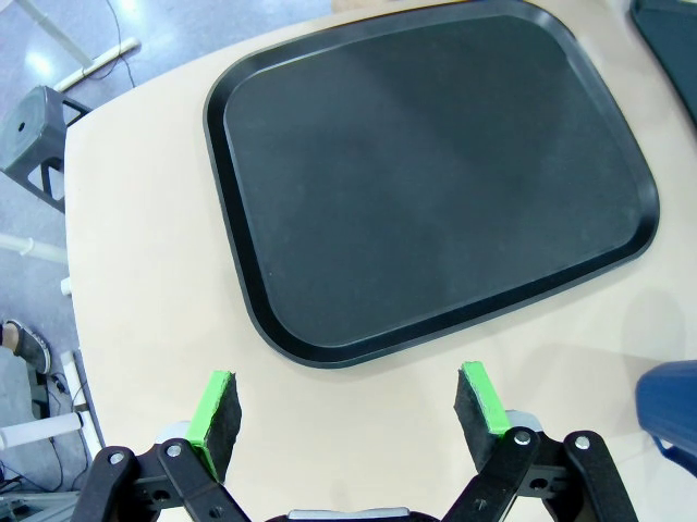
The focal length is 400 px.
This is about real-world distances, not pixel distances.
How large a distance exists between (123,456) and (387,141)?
26.2 centimetres

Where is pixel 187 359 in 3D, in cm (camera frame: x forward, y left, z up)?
(27.4, 12.0, -6.9)

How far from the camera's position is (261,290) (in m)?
0.272

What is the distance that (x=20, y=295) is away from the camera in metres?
1.231

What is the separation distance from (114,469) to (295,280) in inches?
7.80

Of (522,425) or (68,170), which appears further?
(68,170)

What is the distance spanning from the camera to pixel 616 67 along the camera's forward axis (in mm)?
290

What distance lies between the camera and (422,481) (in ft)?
0.819

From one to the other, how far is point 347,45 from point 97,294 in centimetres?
30.2

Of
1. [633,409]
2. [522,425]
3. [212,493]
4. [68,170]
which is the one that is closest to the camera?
[212,493]

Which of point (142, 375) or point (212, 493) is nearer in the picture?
point (212, 493)

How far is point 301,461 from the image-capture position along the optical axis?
258mm

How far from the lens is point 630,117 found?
281 millimetres

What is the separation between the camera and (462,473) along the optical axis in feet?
0.815

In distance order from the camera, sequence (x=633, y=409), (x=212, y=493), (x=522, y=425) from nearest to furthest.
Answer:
(x=212, y=493), (x=522, y=425), (x=633, y=409)

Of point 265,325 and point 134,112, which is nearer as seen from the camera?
point 265,325

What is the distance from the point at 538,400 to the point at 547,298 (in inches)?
2.96

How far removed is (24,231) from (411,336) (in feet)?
5.762

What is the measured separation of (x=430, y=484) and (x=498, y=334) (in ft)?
0.389

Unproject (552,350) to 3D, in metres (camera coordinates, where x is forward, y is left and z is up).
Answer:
(0.257, -0.150, -0.061)

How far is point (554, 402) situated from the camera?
0.251 metres

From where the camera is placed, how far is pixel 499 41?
0.295 meters

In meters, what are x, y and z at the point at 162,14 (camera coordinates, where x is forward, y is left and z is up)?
(1.382, 0.835, 1.145)
